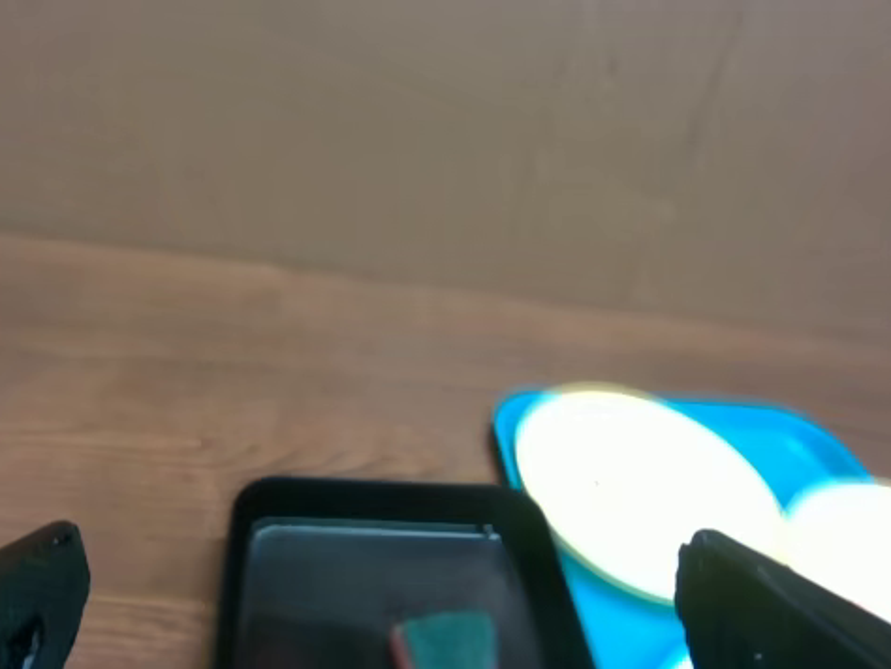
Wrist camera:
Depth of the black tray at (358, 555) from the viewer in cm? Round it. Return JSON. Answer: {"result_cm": 37}
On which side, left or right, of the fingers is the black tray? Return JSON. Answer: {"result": "left"}
